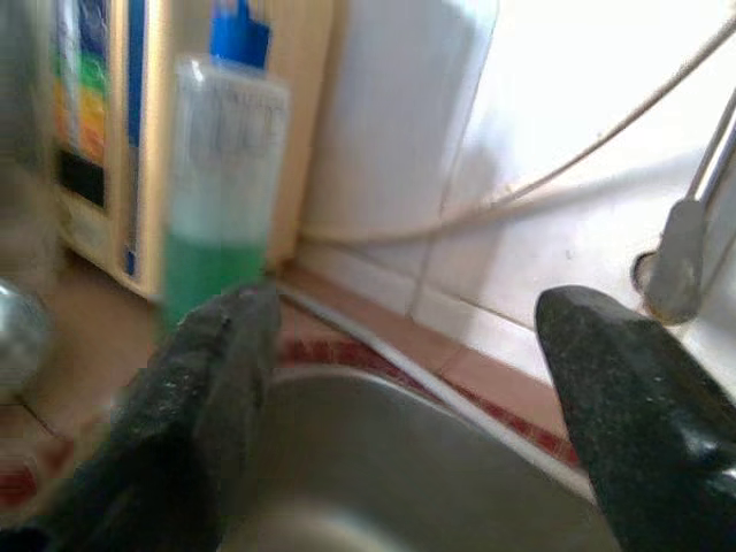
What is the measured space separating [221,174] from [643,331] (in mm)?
216

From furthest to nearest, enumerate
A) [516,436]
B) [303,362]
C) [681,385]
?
[303,362]
[516,436]
[681,385]

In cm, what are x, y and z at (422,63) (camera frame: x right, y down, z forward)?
(4.4, -16.4, 36.7)

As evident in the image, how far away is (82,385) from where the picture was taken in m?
0.24

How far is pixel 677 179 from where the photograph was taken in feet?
0.97

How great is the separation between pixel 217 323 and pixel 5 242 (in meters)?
0.31

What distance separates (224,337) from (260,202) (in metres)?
0.20

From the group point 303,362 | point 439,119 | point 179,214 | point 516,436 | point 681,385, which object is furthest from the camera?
point 439,119

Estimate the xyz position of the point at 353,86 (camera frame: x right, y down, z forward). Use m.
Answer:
(-0.012, -0.159, 0.399)

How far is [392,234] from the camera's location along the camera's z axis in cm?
39.6

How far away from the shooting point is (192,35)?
0.25 meters

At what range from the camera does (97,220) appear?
1.013 feet

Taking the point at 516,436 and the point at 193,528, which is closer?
the point at 193,528

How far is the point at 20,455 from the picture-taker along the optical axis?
200 mm

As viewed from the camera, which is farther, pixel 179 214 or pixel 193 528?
pixel 179 214

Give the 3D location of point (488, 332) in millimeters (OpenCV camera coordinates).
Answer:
(99, 52, 378)

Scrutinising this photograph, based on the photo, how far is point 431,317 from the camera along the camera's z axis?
1.313 ft

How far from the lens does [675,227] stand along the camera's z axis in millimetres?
249

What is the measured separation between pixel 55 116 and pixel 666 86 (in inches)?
14.22

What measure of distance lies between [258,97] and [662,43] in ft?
0.82

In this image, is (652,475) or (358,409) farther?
(358,409)

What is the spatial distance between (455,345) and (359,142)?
0.20 m

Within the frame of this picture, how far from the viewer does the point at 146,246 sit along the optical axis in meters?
0.29
